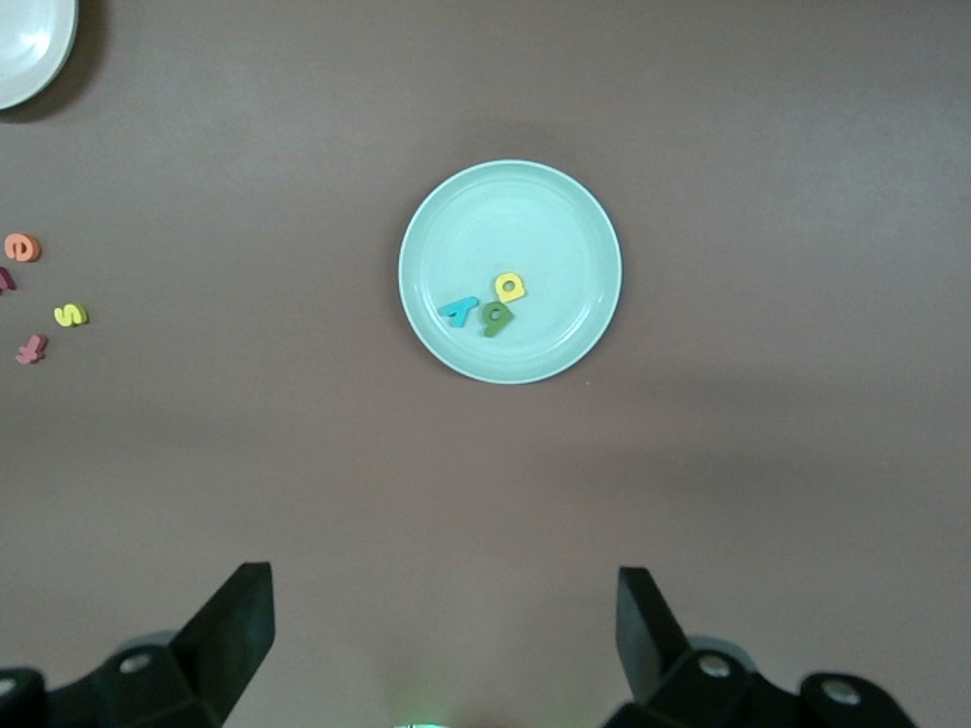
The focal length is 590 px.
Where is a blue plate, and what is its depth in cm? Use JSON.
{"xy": [510, 216], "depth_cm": 53.0}
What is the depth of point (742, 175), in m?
0.525
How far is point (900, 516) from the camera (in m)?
0.594
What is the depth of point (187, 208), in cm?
53.7
